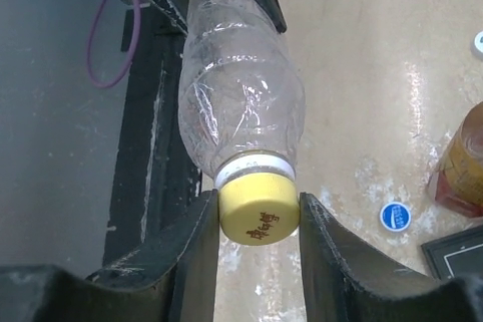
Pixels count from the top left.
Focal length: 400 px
With only a small cloth at hand, which would be harder to cover completely, the blue cap seen at 395,218 or the bottle seen at 242,97?
Answer:
the bottle
Would a computed width ratio of the blue cap seen at 395,218 over the bottle seen at 242,97 below one be a mistake?
Answer:
no
If the image were flipped so that left becomes right, which side of the yellow cap seen at 258,203 would the blue cap seen at 395,218 be on, right or left?
Answer:
left
If the blue cap seen at 395,218 were pushed a little toward the right edge of the frame, would it get farther from the centre?
Answer:
yes
Starting at the camera, which would the arm touch after the longer straight move, the blue cap seen at 395,218 or the bottle seen at 242,97?
Answer:
the blue cap
Suppose you list the objects from nearest to farthest relative to the camera. Is the yellow cap seen at 258,203 listed earlier than the blue cap seen at 395,218?
Answer:
yes
